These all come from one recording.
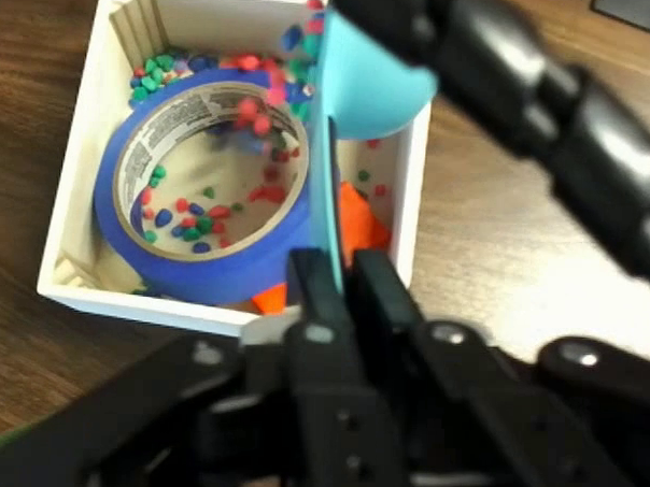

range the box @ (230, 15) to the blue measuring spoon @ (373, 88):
0.16 metres
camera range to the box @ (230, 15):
0.32 metres
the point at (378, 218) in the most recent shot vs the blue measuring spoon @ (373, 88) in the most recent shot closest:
The blue measuring spoon @ (373, 88) in the most recent shot
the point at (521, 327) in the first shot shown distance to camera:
0.35 metres
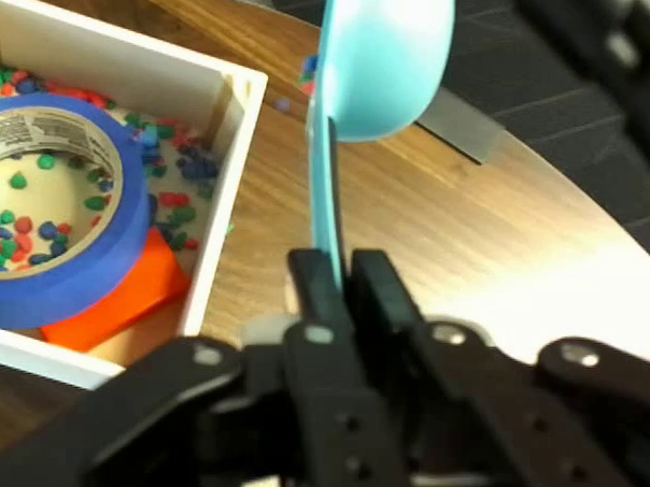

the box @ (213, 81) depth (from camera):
0.31 metres
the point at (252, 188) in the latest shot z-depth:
0.36 metres
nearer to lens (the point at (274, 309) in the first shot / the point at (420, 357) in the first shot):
The point at (420, 357) in the first shot
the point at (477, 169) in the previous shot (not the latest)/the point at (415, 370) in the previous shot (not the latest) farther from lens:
The point at (477, 169) in the previous shot (not the latest)
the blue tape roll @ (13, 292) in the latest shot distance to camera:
0.26 metres
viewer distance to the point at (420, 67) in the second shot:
0.19 metres
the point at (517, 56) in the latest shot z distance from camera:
1.78 metres
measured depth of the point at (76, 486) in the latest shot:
0.09 metres
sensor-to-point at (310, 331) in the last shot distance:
0.13 metres
